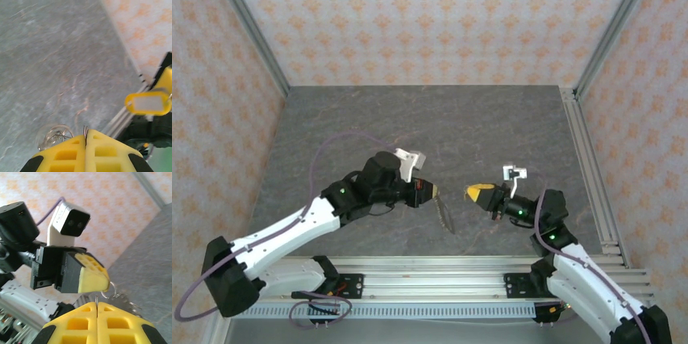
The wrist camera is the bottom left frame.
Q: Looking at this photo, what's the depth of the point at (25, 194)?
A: Depth: 0.719 m.
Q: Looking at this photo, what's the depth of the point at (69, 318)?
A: Depth: 0.072 m.
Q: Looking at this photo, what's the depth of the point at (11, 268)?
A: Depth: 0.300 m.
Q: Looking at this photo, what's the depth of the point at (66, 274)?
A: Depth: 0.194 m.
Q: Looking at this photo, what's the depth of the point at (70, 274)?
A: Depth: 0.189 m.
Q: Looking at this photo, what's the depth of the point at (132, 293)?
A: Depth: 0.471 m.
